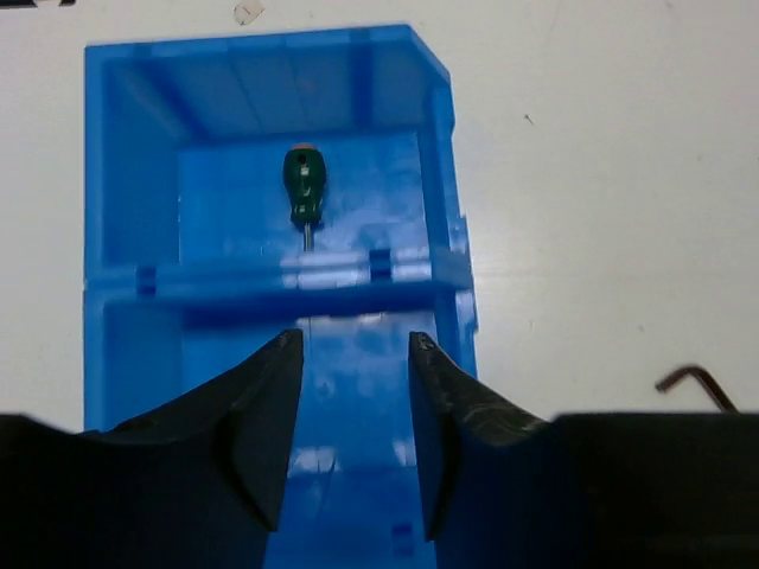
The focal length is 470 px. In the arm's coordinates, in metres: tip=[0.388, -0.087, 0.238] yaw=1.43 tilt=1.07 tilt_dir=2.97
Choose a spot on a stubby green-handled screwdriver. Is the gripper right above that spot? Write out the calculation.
Stubby green-handled screwdriver: pixel (304, 171)
Where the gripper would land: (352, 360)
Offset right in the picture ≈ -0.039 m
Offset up in the picture ≈ 0.141 m
Picture right, in the arm's axes = (cos(yaw), sin(yaw)) = (cos(1.43), sin(1.43)) = (0.140, 0.990)
Picture up, in the arm's axes = (-sin(yaw), cos(yaw)) = (-0.990, 0.140)
Move = offset right × picture right + offset up × picture up = -0.039 × (0.140, 0.990) + 0.141 × (-0.990, 0.140) = (-0.145, -0.019) m
Target = tip + move = (0.388, -0.087) + (-0.145, -0.019) = (0.243, -0.106) m
Distance to move = √((-0.145)² + (-0.019)²) = 0.146 m
Lined up (within 0.02 m)? 0.146 ≥ 0.02, so no
